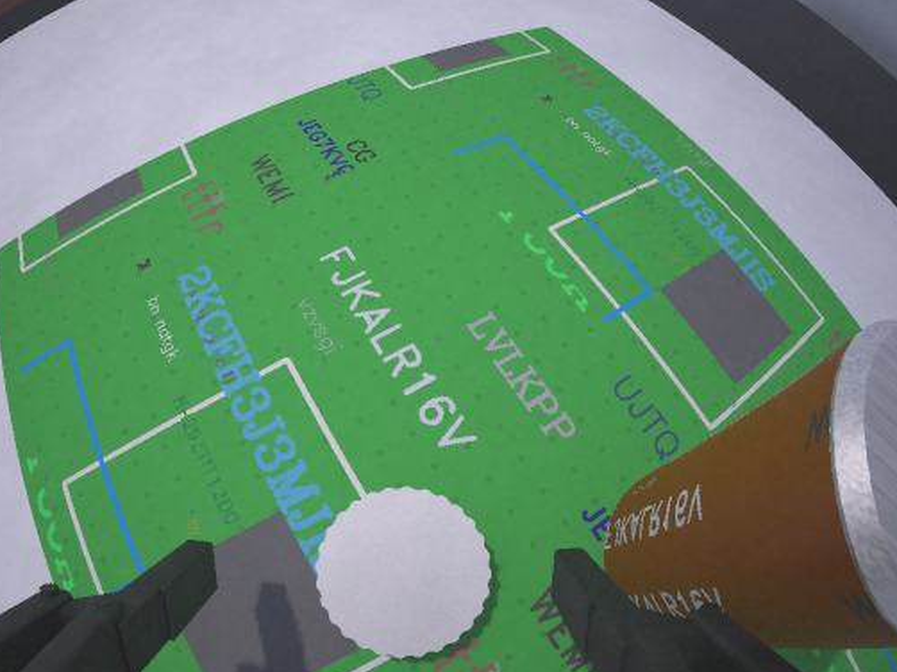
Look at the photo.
How far does the TCP still need to travel forward to reach the level of the cap? -> 22 millimetres
What tool-frame translation puts the tip on the spot at <218, 124>? -> left 105 millimetres, up 190 millimetres, forward 141 millimetres
how far forward along the approach axis is the spot at <386, 633> relative to the finger tips -> 13 millimetres
Please state the horizontal and vertical adjustment that aligns the gripper's axis with the can. -> right 77 millimetres, up 36 millimetres
To center the spot at <386, 633> on the gripper's axis, what sideways and vertical motion is required? -> right 1 millimetre, down 26 millimetres
Gripper aimed at the cap, within 24 millimetres? Reply YES or NO. -> YES
